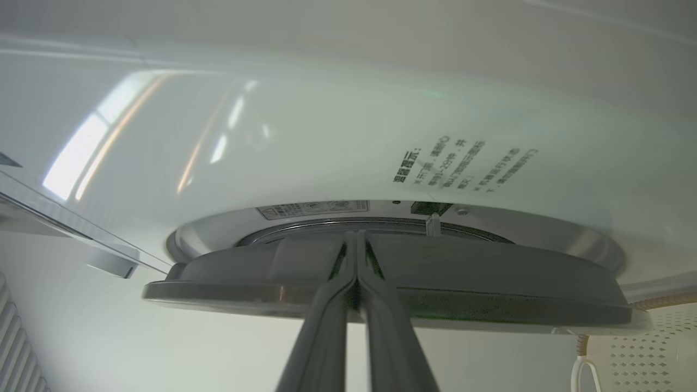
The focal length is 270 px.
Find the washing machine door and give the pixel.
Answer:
(489, 288)

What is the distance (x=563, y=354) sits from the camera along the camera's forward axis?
60.0 centimetres

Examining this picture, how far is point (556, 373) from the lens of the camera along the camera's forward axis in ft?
1.991

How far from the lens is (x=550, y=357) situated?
634mm

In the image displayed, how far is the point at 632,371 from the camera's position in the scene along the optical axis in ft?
1.051
